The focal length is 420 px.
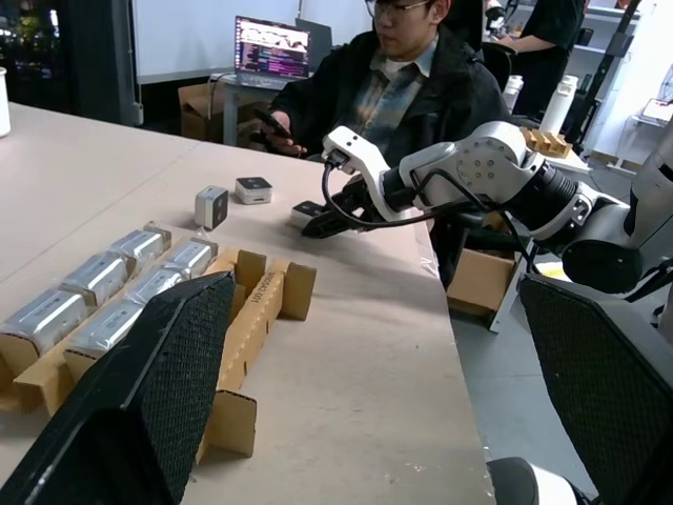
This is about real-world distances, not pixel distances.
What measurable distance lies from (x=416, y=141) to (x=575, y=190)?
64.9cm

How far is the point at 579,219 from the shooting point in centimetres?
35.9

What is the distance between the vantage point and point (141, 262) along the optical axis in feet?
1.056

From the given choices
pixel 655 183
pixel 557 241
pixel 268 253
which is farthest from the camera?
pixel 268 253

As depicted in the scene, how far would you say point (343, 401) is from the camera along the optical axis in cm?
28.4

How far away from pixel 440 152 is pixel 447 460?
26.5 cm

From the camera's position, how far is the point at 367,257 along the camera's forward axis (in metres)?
0.463

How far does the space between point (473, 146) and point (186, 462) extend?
1.152ft

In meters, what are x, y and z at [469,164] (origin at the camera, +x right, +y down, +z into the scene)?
(0.120, -0.082, 0.372)

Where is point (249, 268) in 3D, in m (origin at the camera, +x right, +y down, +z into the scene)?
(-0.072, 0.011, 0.347)

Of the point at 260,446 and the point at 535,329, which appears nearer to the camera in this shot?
the point at 535,329

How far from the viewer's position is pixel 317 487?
22.7cm

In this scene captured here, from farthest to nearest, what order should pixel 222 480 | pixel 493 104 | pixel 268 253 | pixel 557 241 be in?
1. pixel 493 104
2. pixel 268 253
3. pixel 557 241
4. pixel 222 480

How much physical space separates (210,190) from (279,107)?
728 millimetres

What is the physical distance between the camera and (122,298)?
10.67 inches

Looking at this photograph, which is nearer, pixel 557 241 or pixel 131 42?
pixel 557 241

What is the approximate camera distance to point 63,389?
0.766ft

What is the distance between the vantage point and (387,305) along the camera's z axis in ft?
1.285

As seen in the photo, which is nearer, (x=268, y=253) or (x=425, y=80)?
(x=268, y=253)

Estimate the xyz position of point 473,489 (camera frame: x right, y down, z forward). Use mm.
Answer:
(81, 138, 242)

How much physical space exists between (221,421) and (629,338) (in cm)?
21.0

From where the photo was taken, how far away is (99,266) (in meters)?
0.296

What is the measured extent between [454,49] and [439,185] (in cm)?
74.1
